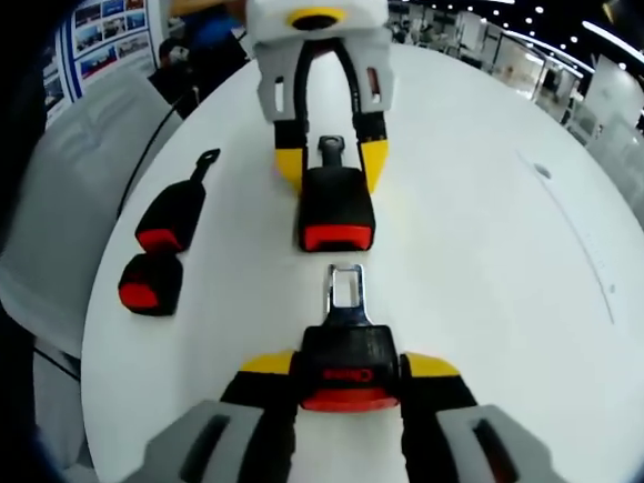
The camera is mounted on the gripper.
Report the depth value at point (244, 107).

35.5 centimeters

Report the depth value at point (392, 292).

14.8 centimeters

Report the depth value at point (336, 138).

25.3 centimeters

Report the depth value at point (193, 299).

15.1 centimeters

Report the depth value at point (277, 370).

8.2 centimeters

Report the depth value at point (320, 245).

15.7 centimeters

